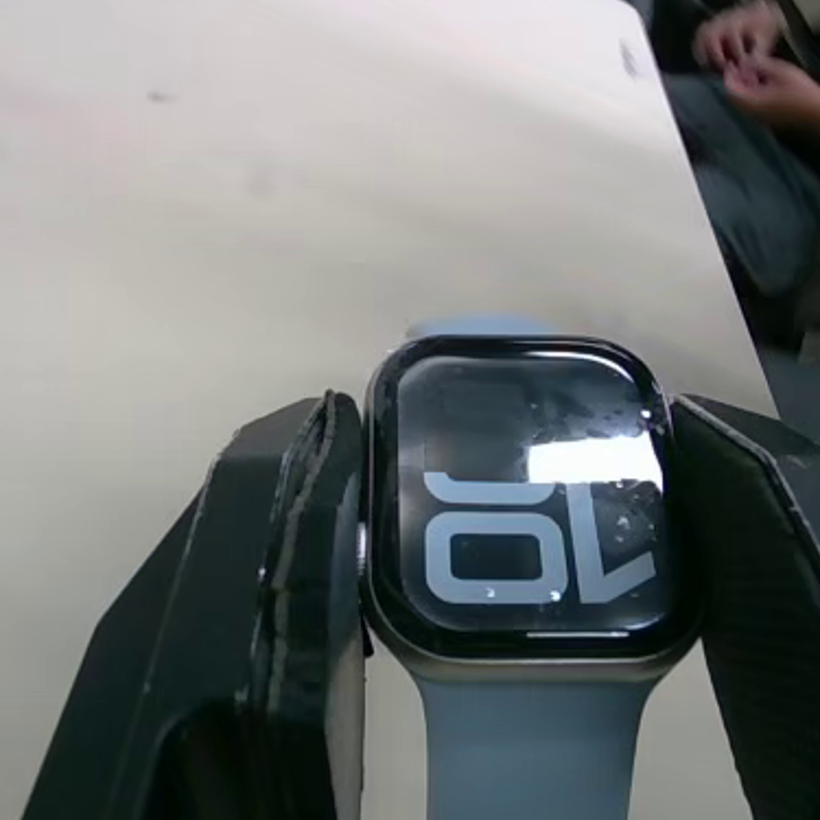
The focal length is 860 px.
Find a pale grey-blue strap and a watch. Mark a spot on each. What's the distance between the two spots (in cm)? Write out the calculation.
Pale grey-blue strap: at (528, 759), depth ≈ 8.4 cm
Watch: at (528, 580), depth ≈ 8.2 cm
Gap across the image ≈ 1.8 cm
Depth gap = 8.4 - 8.2 = 0.2 cm
Total distance = √(gap across the image² + depth gap²) = √(1.8² + 0.2²) = 1.8 cm
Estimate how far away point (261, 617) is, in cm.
6.1
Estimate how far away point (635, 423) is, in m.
0.096
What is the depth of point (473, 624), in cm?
7.9
